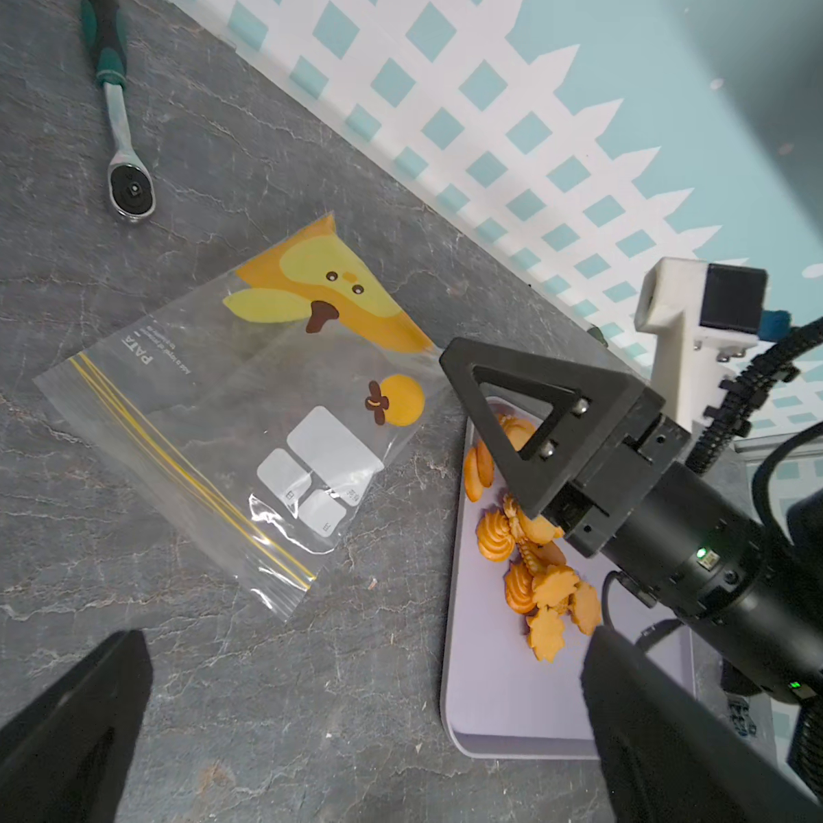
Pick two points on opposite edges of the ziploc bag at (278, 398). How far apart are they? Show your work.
Real size ≈ 23.8 cm
Opposite edges: (153, 505), (394, 301)
Size in the image = √((394 − 153)² + (505 − 301)²) = 316 px
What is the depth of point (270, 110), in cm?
36.5
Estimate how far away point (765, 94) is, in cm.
35.3
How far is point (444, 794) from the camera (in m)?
0.330
